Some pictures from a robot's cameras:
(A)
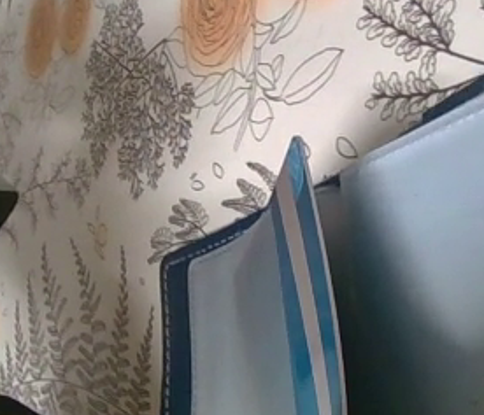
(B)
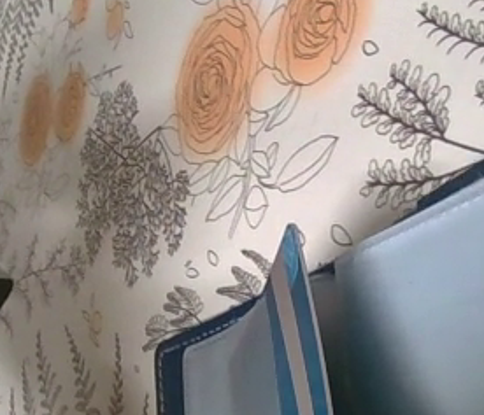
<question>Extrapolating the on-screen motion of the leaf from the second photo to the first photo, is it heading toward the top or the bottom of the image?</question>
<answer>the top</answer>
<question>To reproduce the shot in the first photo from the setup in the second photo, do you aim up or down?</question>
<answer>down</answer>
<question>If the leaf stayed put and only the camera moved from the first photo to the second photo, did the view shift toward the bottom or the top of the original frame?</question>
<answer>the top</answer>
